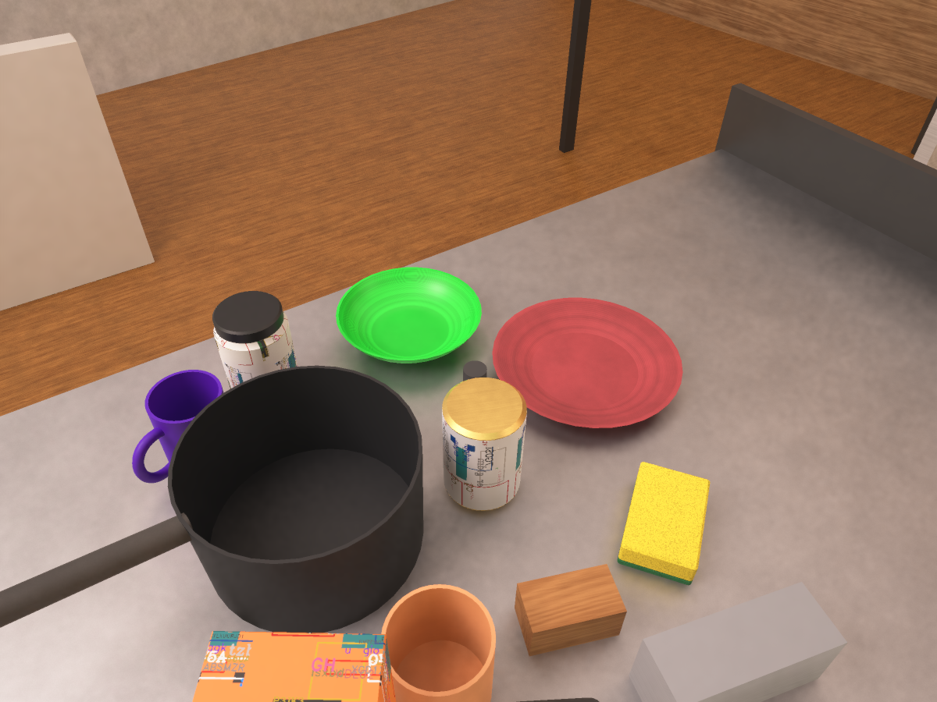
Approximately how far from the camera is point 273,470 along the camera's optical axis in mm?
700

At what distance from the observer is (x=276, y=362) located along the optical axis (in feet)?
2.325

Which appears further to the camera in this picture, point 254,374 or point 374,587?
point 254,374

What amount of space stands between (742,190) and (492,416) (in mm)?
705

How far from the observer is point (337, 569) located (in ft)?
1.731

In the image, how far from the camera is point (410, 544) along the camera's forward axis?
596mm

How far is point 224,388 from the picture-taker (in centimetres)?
78.7

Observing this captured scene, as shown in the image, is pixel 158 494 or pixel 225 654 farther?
pixel 158 494

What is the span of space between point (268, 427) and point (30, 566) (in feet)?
0.761

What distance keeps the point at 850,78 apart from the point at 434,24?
2.133 m

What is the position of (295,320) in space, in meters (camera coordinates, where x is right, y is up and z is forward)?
(-0.210, 0.036, 0.870)

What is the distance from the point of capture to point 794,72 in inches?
137.35

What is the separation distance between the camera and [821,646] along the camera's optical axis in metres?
0.518

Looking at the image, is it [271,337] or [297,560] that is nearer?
[297,560]

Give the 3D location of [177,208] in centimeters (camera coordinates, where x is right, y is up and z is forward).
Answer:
(-103.0, 50.4, 254.1)

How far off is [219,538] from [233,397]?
130mm

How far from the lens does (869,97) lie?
3.285m
